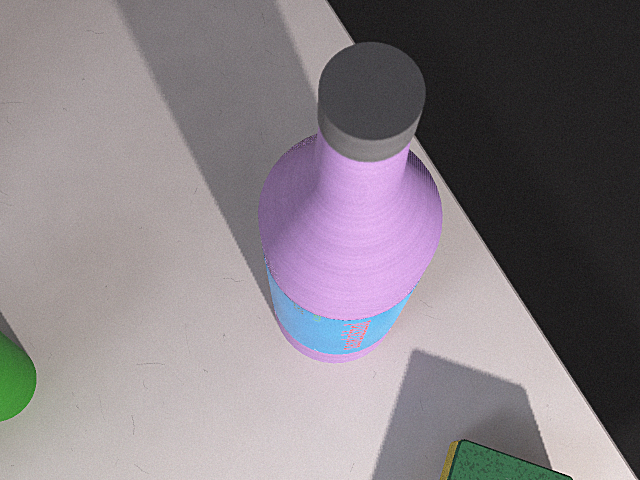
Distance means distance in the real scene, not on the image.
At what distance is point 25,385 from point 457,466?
0.249m

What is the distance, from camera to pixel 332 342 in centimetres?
43.3

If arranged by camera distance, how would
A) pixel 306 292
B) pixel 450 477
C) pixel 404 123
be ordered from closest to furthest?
pixel 404 123
pixel 306 292
pixel 450 477

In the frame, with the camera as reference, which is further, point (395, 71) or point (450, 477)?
point (450, 477)

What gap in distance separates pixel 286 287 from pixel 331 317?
0.086ft

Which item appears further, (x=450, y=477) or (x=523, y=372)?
(x=523, y=372)

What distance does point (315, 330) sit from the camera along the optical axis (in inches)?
16.12

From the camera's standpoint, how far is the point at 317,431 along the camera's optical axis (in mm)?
502

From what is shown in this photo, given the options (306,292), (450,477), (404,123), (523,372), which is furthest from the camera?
(523,372)

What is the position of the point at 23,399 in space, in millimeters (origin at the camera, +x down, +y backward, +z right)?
(93, -487, -172)

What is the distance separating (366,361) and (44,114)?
0.266 meters

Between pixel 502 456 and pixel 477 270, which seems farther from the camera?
pixel 477 270

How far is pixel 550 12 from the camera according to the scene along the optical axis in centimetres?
162.0

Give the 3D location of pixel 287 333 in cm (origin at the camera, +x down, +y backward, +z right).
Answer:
(5.4, -48.6, -1.9)

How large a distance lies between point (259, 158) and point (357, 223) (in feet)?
0.863

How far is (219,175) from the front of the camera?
1.787ft

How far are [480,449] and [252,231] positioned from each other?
19.3 centimetres

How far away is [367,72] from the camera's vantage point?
23.5 cm

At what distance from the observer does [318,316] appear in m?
0.371

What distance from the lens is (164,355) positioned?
51.3 cm

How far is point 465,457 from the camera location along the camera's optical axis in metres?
0.467

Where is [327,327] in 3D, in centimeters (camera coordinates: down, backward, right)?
(4.1, -39.2, 0.4)

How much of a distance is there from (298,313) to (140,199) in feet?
0.633
